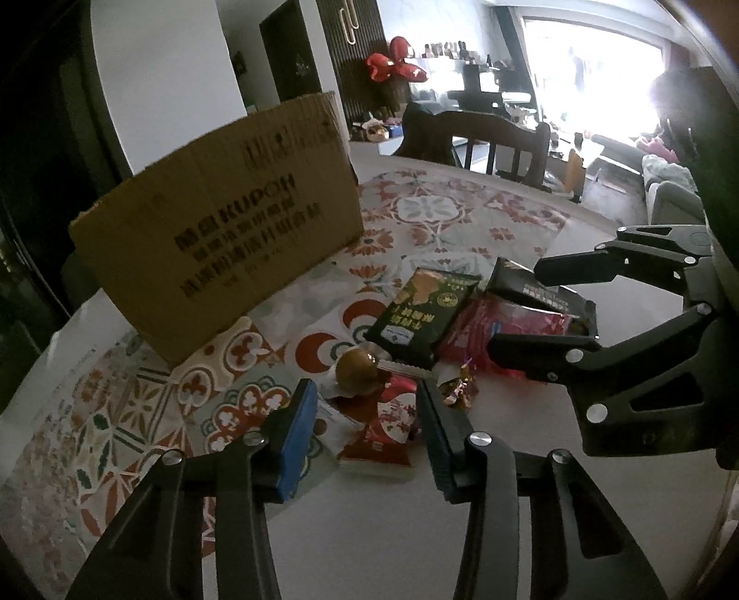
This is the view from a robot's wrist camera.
The 3D distance between the brown box located at (x=216, y=225) and the round golden-brown treat located at (x=358, y=374) comes to 0.14 m.
The distance between the lens and the brown box located at (x=216, y=225) is 0.18 m.
The round golden-brown treat located at (x=358, y=374) has a depth from the camera of 0.16 m.
